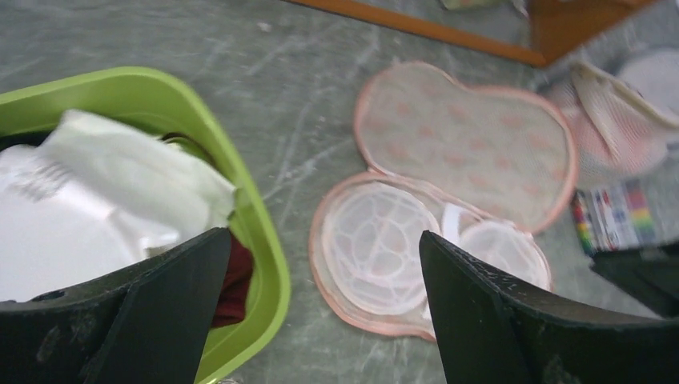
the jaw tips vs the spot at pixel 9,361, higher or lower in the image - higher
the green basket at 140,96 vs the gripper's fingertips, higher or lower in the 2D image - higher
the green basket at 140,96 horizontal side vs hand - left
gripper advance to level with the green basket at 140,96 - 7.6 in
